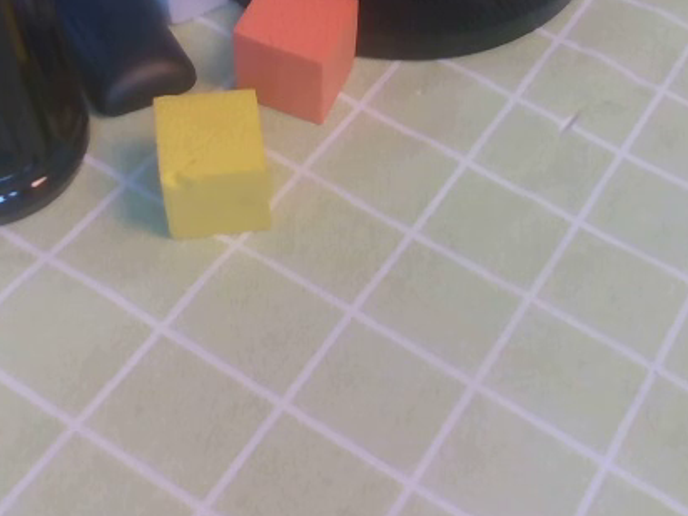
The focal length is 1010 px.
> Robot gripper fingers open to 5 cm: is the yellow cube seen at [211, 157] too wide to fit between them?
No
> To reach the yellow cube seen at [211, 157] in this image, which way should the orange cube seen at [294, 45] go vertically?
Down
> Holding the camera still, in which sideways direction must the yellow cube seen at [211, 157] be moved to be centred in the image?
Right
